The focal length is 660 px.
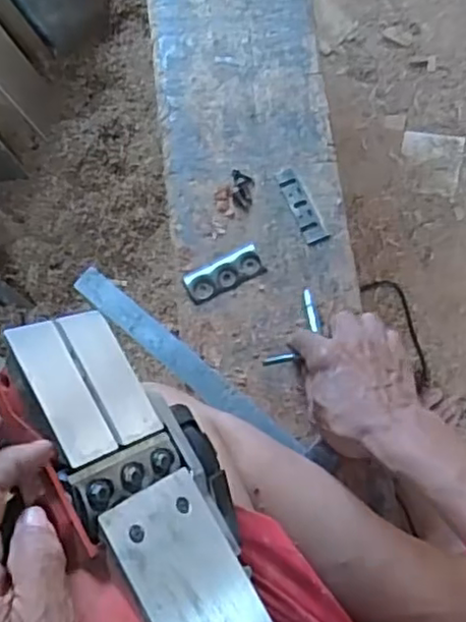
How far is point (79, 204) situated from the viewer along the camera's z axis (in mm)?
1168

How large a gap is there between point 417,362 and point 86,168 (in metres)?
0.71

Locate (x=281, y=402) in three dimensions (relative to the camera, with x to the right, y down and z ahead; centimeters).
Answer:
(4.5, 8.5, 61.4)

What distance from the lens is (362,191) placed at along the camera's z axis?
52.70 inches

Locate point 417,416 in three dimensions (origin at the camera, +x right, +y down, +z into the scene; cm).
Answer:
(13.7, 7.9, 49.4)

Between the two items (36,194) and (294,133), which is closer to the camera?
(294,133)

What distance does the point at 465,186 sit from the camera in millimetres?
1320

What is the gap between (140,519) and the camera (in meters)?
0.38

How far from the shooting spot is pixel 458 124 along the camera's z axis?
1351mm

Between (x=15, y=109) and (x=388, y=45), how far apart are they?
781 millimetres

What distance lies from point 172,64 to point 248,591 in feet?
1.79

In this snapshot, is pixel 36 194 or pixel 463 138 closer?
pixel 36 194

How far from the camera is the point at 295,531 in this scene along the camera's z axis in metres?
0.49

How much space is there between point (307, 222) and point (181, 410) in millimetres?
283

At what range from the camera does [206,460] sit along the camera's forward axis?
437 millimetres

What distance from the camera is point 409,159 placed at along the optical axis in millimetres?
1347

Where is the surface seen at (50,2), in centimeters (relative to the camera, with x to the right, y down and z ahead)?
(-33.7, -56.9, 120.5)

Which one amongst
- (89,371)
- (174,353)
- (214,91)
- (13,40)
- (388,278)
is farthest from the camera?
(388,278)

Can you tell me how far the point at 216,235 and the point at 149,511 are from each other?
33.8cm

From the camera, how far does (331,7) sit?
142.2 cm

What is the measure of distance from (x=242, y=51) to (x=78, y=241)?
0.55 m

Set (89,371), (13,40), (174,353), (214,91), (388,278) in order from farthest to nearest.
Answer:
1. (388,278)
2. (13,40)
3. (214,91)
4. (174,353)
5. (89,371)

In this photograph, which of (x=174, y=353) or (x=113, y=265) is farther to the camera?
(x=113, y=265)
